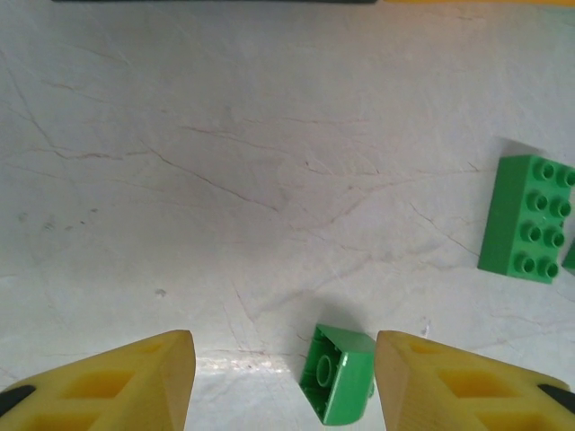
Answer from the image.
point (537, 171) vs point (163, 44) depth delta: 2.9 cm
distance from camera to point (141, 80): 14.5 cm
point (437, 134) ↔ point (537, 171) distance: 5.2 cm
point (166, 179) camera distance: 14.9 cm
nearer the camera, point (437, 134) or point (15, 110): point (15, 110)
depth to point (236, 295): 16.0 cm
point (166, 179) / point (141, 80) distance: 4.2 cm
